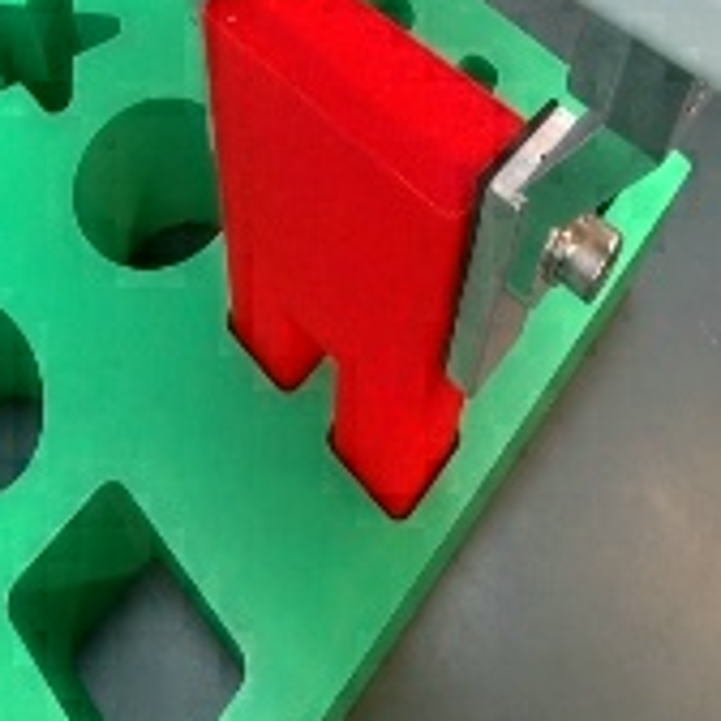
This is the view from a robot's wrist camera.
how far away is the spot at pixel x=667, y=577 from the camera in this shot
=> 217 mm
For this image, determine the depth of the spot at pixel x=311, y=388.
=> 193 mm
which one closer to camera, the spot at pixel x=19, y=225 or the spot at pixel x=306, y=594?
=> the spot at pixel x=306, y=594
The spot at pixel x=32, y=302 is how far from the camera?
=> 193 mm
Measure the straight-line distance from the spot at pixel x=62, y=298 to the spot at pixel x=311, y=388.
=> 78 mm
Depth estimate for the spot at pixel x=62, y=298, please.
=> 195 mm
Distance of the spot at pixel x=667, y=577 relative to the spot at pixel x=32, y=302?
=> 206 mm
Work out how far the spot at pixel x=195, y=427 is from the camera's viewpoint.
=> 185 mm
